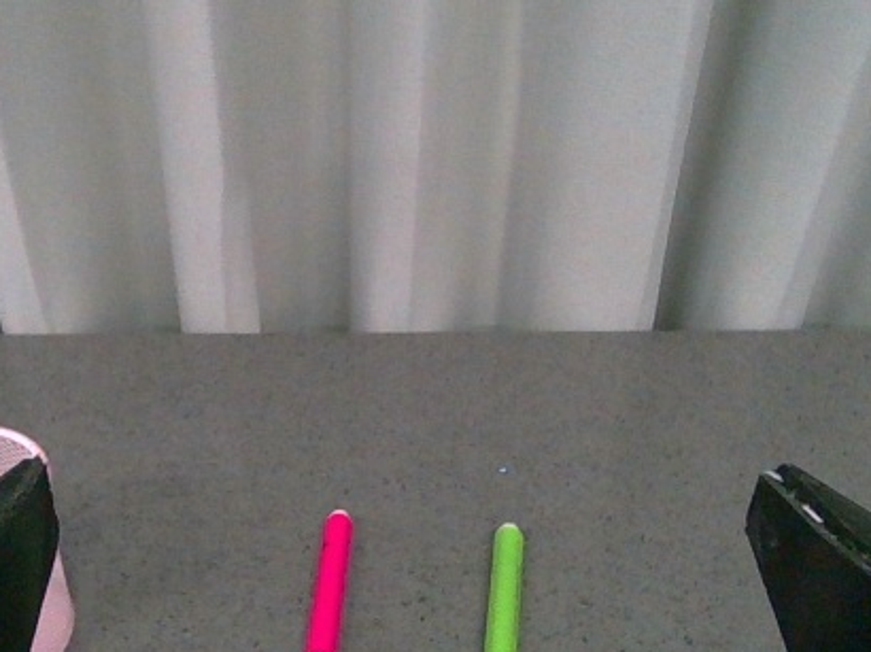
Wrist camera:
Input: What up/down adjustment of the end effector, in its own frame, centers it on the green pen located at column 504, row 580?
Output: 27.5 centimeters down.
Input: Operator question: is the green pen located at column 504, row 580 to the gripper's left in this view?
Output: Nope.
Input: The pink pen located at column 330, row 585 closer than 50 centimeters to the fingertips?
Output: Yep.
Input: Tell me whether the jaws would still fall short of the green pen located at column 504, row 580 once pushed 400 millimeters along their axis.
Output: Nope.
